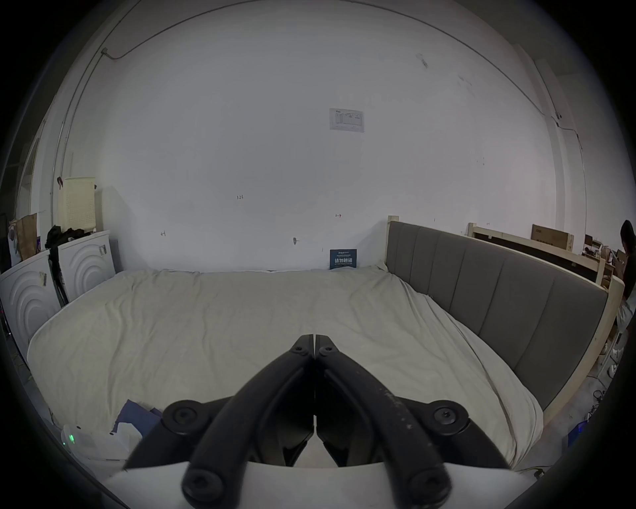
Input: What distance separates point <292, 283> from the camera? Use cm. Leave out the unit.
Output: 93.3
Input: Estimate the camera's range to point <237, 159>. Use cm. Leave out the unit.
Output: 100.4
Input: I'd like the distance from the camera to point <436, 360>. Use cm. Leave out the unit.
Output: 37.5
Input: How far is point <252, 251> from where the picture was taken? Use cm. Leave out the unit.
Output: 115.3
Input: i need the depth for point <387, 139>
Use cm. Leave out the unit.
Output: 105.0
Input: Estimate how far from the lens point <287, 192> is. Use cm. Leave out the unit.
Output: 108.9
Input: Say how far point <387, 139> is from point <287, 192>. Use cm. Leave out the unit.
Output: 75.8
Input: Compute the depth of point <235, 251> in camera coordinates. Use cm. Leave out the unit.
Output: 114.0
